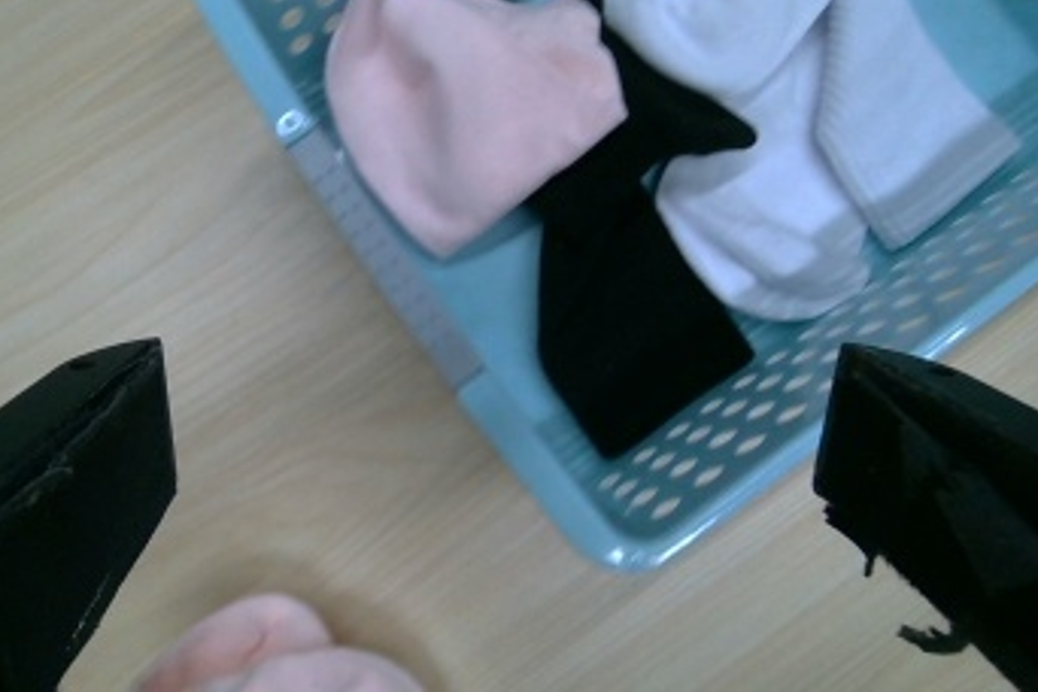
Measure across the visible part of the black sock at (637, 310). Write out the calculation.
Physical size ≈ 14.1 cm
Opposite edges: (636, 445), (641, 62)
Apparent size = √((641 - 636)² + (445 - 62)²) = 383 px
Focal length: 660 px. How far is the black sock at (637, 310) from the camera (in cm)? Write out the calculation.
Depth = focal length × physical size / apparent size = 660 × 14.1 / 383 = 24.3 cm
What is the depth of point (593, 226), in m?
0.240
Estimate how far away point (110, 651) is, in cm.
24.0
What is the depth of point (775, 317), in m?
0.246
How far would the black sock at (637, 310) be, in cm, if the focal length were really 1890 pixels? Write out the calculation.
Depth = focal length × physical size / apparent size = 1890 × 14.1 / 383 = 69.6 cm
